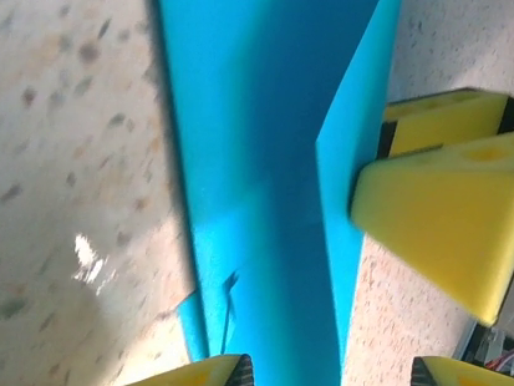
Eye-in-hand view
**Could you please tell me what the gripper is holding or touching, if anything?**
Nothing clearly held

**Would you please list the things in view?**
Blue folded sheet, yellow plastic parts, black parts, wires, speckled surface

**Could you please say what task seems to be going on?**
It seems that a folded sheet is being handled or approached, though the exact task isn't clear.

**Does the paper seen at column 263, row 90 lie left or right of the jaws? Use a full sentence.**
The lateral correction needed for the paper seen at column 263, row 90 is to the left.

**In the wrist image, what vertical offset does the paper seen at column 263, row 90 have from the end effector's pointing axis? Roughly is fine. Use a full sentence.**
For the arm to point straight at the paper seen at column 263, row 90, its up/down shift in the gripper's own frame is 2 inches up.

